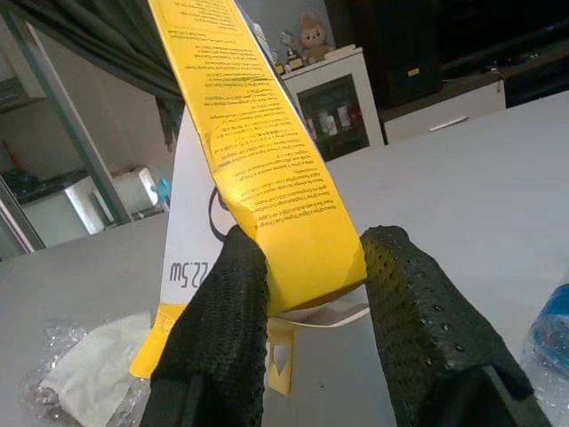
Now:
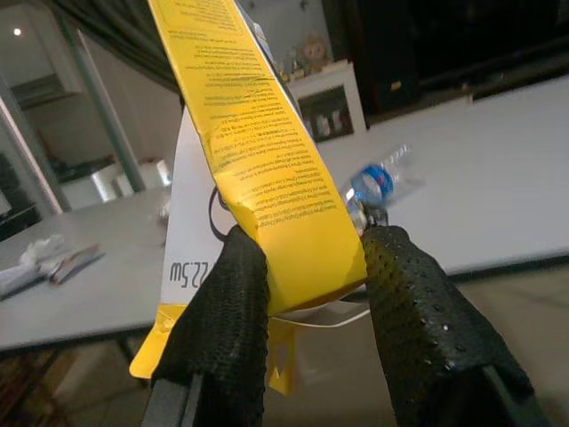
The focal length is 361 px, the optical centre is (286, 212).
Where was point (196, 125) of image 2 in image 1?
moved
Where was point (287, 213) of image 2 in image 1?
moved
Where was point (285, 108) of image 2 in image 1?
moved
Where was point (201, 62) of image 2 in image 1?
moved
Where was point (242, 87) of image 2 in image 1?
moved
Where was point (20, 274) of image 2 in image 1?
out of view
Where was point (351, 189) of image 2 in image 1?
hidden
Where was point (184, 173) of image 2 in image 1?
moved
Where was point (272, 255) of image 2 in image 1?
moved
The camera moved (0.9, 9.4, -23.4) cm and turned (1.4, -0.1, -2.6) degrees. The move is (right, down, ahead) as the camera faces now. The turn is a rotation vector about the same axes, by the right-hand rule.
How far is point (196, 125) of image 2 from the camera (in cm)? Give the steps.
Match in image 1: it moved, so can't triangulate
Depth ~ 11.8 cm
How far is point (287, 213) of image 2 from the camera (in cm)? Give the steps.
Match in image 1: it moved, so can't triangulate
Depth ~ 10.7 cm
